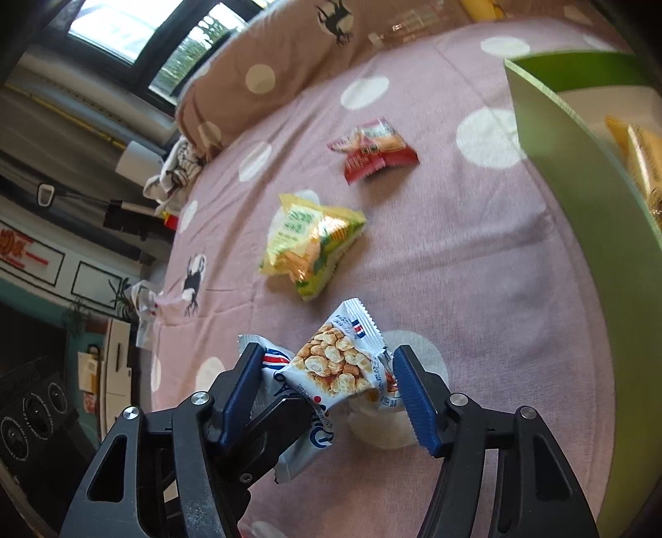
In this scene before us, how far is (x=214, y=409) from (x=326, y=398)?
0.05 m

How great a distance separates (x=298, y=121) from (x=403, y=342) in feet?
1.08

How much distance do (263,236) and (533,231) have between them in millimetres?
249

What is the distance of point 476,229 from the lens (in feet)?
0.45

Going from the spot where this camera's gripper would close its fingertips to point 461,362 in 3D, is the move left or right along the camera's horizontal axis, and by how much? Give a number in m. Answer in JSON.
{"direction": "right", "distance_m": 0.070}

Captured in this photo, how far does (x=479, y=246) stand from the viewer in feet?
0.43

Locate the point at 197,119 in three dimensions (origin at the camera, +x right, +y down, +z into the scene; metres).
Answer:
(-0.314, -0.390, 0.457)

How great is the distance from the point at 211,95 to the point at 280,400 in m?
0.62

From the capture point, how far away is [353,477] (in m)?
0.12

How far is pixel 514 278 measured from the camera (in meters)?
0.11

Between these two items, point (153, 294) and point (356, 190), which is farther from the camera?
point (153, 294)

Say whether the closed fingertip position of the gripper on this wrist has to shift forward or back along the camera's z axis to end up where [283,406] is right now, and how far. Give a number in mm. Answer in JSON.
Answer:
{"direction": "back", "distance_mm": 43}

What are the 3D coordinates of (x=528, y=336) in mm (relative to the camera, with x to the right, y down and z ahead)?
(103, 27, 100)

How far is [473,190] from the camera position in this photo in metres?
0.14

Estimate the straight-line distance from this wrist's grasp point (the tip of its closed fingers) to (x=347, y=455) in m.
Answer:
0.07

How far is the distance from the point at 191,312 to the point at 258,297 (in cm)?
14.6

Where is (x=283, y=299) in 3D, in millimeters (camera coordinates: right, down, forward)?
(-40, 14, 218)

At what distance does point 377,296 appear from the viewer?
0.17 m

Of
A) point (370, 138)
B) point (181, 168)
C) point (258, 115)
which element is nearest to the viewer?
point (370, 138)

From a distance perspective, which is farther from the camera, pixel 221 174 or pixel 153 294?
pixel 153 294

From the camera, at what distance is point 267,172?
30.9 cm

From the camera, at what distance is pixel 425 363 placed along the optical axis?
131 mm

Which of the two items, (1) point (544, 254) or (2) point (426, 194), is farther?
(2) point (426, 194)

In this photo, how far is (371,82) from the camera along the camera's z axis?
253 mm

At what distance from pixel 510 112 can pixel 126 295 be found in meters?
2.56

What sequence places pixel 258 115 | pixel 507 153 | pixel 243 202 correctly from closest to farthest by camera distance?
pixel 507 153, pixel 243 202, pixel 258 115

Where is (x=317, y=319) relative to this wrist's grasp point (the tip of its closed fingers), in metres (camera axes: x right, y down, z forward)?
(-0.010, -0.010, 0.060)
